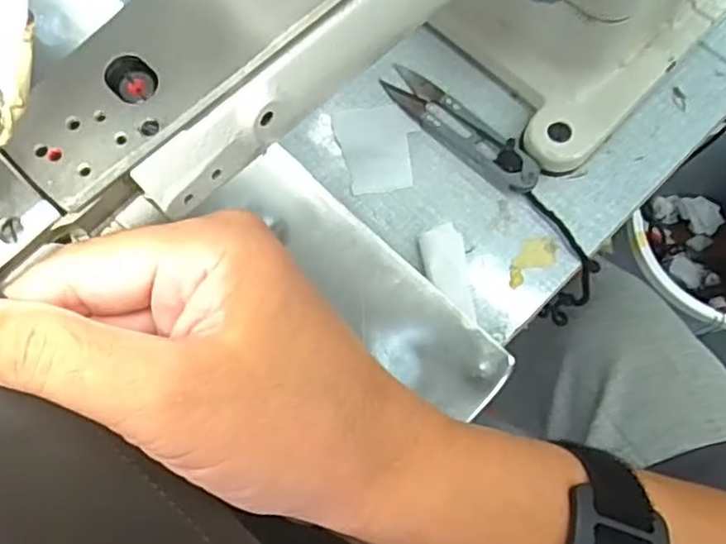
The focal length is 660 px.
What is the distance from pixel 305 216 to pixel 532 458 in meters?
0.170

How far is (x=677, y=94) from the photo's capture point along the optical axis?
361 millimetres

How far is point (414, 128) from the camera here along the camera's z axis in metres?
0.360

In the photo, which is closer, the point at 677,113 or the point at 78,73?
the point at 78,73

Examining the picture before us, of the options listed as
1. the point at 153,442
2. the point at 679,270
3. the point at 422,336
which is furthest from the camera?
the point at 679,270

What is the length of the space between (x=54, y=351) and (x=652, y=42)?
332 millimetres

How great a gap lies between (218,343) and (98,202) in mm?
65

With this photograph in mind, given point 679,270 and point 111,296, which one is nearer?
point 111,296

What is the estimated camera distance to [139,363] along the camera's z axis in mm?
159

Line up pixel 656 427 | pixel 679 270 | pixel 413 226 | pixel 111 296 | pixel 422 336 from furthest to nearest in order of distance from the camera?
pixel 679 270 > pixel 656 427 > pixel 413 226 > pixel 422 336 > pixel 111 296

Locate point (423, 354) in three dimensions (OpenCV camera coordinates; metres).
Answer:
(0.029, 0.039, 0.310)

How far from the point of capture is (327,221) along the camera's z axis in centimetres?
32.3

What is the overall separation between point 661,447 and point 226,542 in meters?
0.354

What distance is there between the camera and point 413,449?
7.19 inches

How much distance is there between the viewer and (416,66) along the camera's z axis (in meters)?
0.375

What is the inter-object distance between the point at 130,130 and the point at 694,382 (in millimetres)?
402

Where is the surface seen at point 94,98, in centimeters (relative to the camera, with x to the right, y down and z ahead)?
(-7.9, -5.1, 19.5)

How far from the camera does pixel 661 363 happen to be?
17.74 inches

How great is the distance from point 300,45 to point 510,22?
0.599 feet

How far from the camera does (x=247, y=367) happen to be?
16.4cm

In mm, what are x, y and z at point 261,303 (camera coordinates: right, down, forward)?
(-26, 8, 173)

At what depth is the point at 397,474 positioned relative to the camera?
0.582ft

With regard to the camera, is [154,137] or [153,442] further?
[154,137]
